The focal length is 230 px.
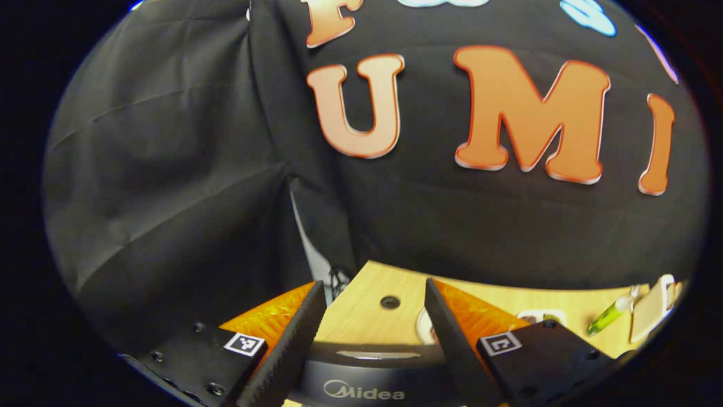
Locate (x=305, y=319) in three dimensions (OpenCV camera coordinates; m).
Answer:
(-0.031, 0.073, 0.105)

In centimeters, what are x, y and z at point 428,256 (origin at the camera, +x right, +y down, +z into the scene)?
(20.4, 18.8, 64.4)

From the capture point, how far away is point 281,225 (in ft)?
2.932

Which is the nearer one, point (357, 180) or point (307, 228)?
point (357, 180)

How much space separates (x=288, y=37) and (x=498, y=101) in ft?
2.420

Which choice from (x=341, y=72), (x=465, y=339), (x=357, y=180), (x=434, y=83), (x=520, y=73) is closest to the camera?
(x=465, y=339)

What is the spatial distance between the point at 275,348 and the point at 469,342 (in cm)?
8.2

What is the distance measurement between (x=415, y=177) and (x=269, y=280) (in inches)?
30.30

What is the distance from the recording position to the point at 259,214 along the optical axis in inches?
30.27

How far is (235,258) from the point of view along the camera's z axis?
0.683 m

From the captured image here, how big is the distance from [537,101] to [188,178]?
2.937ft

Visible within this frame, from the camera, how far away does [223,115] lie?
1.935 feet

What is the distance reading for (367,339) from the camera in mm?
442

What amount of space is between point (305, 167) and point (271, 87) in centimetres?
38.3

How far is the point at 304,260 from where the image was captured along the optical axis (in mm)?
1082

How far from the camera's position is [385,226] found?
2.334 feet

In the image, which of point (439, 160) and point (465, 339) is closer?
point (465, 339)

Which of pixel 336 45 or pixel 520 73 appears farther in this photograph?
pixel 336 45

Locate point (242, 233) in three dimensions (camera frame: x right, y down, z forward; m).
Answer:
(-0.424, 0.123, 0.705)

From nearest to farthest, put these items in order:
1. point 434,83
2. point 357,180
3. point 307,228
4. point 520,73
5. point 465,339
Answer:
1. point 465,339
2. point 520,73
3. point 434,83
4. point 357,180
5. point 307,228

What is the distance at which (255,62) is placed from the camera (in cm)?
62.5

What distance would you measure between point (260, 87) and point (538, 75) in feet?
2.854

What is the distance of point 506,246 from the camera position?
18.53 inches
